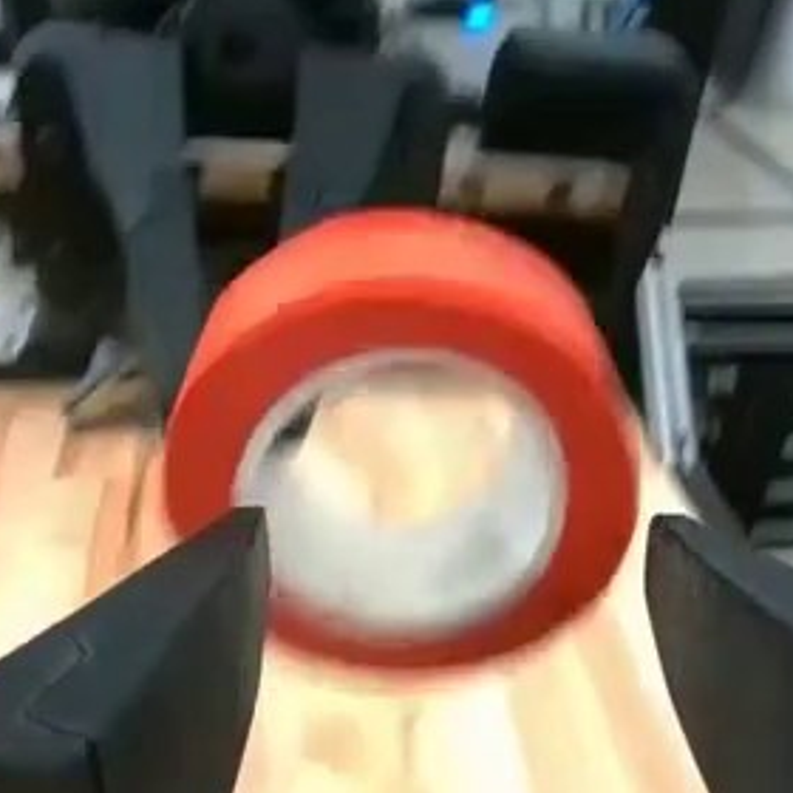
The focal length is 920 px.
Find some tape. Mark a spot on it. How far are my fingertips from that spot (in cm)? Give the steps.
Where the fingertips would meet: pixel (461, 553), depth ≈ 11.0 cm
Tape: pixel (403, 293), depth ≈ 10.5 cm
Ahead = object depth - fingertip depth = 10.5 - 11.0 = -0.5 cm
Right of the fingertips ≈ -0.7 cm
Down from the fingertips ≈ -3.0 cm
Distance = √(ahead² + right² + down²) = √((-0.5)² + (-0.7)² + (-3.0)²) = 3.1 cm
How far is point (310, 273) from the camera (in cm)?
11.1
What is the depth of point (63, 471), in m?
0.535
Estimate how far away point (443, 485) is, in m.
0.545
